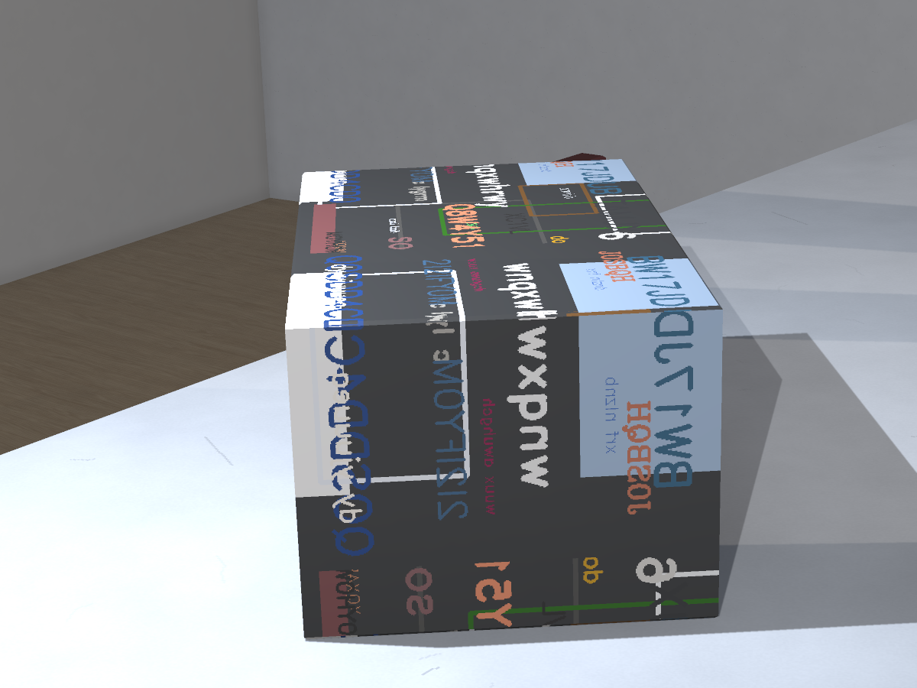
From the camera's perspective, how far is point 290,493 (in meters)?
0.497

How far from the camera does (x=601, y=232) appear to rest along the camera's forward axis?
1.503ft

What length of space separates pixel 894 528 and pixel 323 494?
0.152m

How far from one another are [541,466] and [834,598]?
0.079m

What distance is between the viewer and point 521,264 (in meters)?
0.432

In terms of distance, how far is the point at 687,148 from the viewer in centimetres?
402.8

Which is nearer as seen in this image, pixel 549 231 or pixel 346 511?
pixel 346 511

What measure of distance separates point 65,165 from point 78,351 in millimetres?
723

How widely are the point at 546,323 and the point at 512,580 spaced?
0.060 m

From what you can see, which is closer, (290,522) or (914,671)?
(914,671)

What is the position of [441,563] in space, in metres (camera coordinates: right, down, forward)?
(-0.004, 0.049, 0.410)

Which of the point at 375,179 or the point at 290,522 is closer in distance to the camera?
the point at 290,522

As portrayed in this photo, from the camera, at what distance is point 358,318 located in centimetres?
39.5

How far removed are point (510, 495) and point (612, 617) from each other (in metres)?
0.038

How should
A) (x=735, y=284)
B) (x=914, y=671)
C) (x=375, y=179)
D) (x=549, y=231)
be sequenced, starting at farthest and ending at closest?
(x=735, y=284)
(x=375, y=179)
(x=549, y=231)
(x=914, y=671)

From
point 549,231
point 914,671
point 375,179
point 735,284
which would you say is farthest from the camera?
point 735,284

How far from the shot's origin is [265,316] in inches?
147.76

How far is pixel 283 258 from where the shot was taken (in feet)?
13.717

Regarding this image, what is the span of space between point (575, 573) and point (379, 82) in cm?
410.3

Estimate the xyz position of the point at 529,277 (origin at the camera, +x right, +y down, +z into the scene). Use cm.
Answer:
(1.6, -1.5, 42.1)

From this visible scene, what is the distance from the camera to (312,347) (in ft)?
1.290

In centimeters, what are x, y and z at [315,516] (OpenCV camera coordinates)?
(-3.1, 3.8, 40.5)

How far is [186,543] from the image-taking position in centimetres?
46.8
